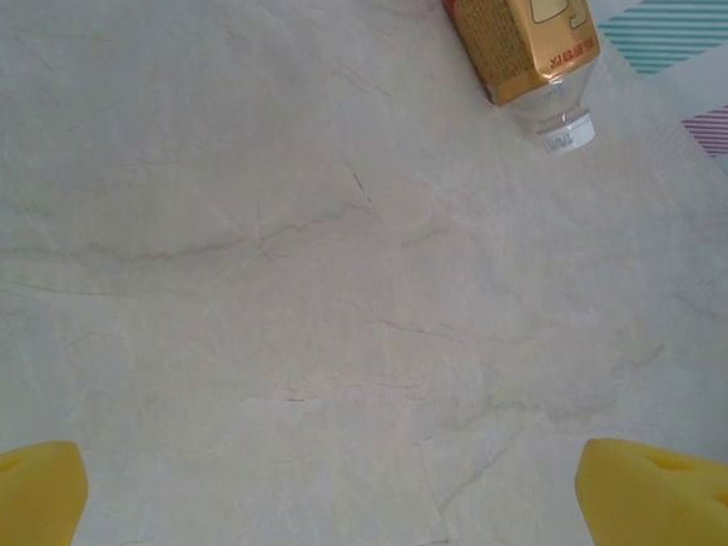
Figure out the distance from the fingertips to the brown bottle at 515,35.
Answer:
approximately 275 mm
